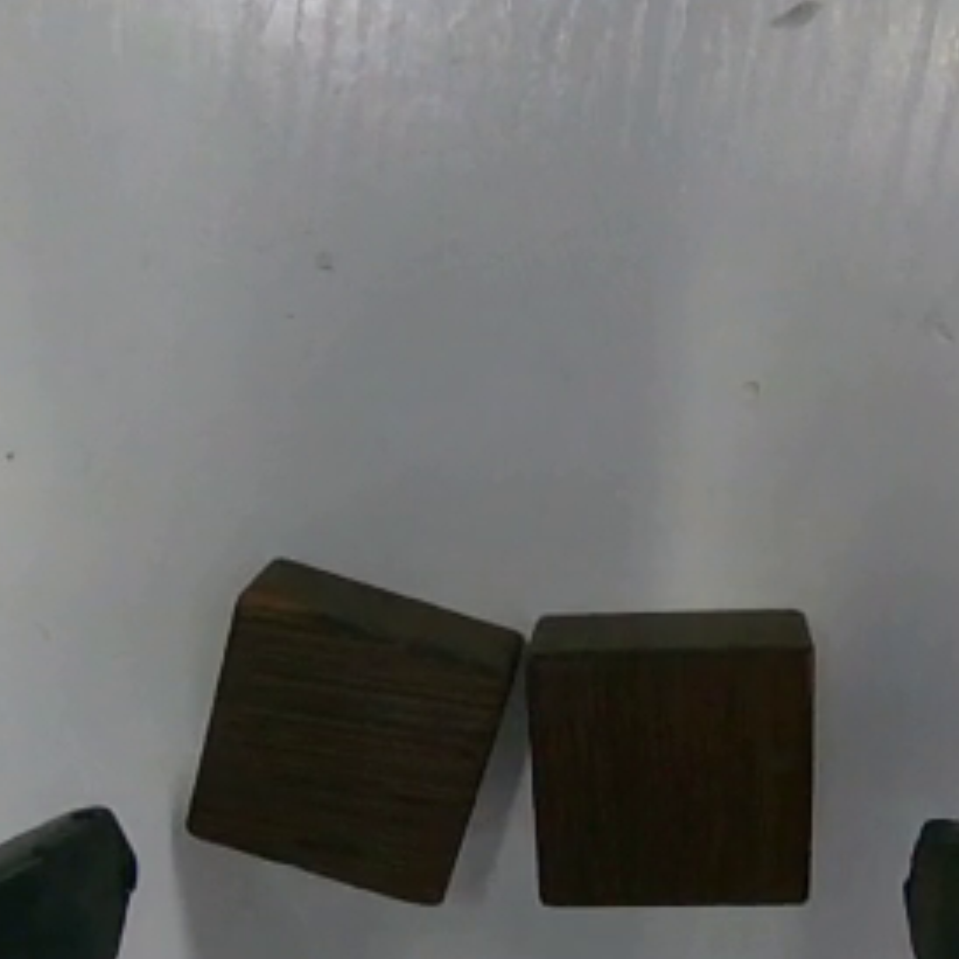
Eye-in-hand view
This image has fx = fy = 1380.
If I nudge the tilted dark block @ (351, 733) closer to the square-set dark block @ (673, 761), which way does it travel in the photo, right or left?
right
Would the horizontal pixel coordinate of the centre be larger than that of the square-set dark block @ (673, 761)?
no
